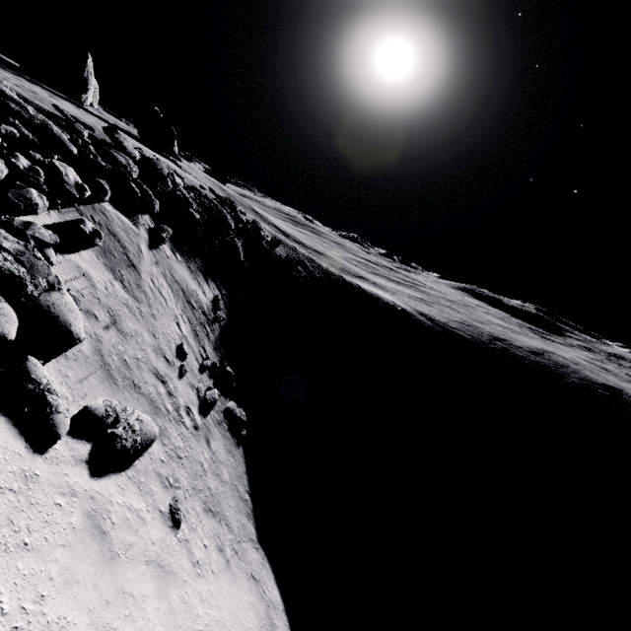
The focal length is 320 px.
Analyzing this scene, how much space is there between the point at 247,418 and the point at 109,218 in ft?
35.8

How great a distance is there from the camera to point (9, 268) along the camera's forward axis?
7.15m

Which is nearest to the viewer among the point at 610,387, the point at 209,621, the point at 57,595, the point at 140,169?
the point at 57,595

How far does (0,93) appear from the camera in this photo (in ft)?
35.1

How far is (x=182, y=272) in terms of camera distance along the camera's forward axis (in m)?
16.3

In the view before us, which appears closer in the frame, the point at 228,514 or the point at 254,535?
the point at 228,514

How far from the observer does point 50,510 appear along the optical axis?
6.17m

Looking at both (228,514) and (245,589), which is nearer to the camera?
(245,589)

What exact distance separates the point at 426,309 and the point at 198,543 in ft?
211

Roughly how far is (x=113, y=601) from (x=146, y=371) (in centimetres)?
608

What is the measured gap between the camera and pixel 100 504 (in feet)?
23.7

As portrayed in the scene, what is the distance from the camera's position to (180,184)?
66.5 feet

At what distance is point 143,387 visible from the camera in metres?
10.3

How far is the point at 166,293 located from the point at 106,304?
3694mm

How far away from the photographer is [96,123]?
73.1ft

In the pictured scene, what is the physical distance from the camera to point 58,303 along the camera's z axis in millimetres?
8086

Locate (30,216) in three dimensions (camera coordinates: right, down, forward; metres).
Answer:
(-8.56, -2.97, 9.46)

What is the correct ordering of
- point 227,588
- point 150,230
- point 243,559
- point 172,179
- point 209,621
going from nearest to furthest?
1. point 209,621
2. point 227,588
3. point 243,559
4. point 150,230
5. point 172,179

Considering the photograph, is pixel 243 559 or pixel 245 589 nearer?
pixel 245 589

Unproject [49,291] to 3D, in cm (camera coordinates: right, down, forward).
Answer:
(-674, -61, 800)

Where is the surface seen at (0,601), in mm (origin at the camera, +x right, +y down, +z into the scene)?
(-4863, 4422, 4871)

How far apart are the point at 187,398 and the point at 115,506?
503cm

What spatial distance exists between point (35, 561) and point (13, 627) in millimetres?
873
